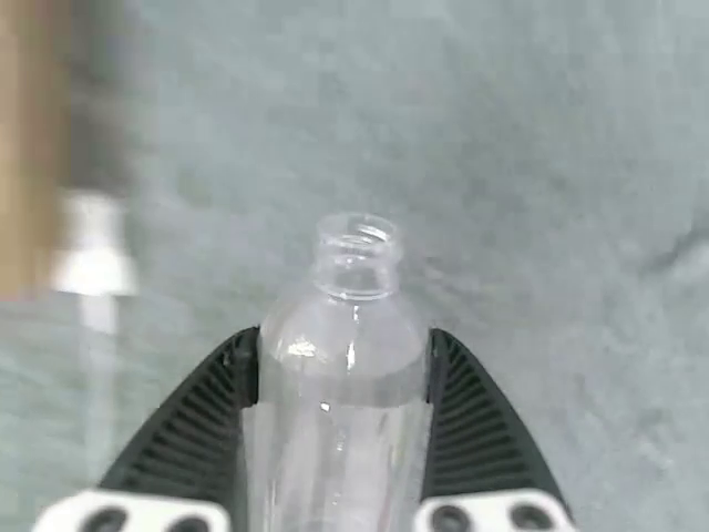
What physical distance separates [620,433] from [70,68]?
322mm

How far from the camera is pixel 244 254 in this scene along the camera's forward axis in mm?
230

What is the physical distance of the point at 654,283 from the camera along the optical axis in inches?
10.32

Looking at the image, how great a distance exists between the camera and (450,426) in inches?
3.92

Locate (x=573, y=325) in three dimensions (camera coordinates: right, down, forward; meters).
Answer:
(0.109, 0.030, 0.260)

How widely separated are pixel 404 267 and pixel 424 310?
24 mm

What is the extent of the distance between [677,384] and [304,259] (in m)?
0.21

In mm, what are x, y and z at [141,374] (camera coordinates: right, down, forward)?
(-102, 49, 231)

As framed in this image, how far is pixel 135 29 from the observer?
0.21 m

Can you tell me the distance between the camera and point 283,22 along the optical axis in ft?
0.72

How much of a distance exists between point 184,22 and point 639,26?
0.690 ft

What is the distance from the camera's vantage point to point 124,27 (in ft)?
0.69

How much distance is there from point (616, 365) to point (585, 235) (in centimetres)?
7.4

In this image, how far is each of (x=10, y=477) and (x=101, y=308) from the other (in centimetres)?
9.0

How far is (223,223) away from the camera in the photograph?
22.7 centimetres

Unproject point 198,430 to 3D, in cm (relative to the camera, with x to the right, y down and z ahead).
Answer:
(-3.1, 3.1, 9.5)

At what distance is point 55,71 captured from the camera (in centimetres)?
20.6

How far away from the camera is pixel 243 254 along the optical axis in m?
0.23
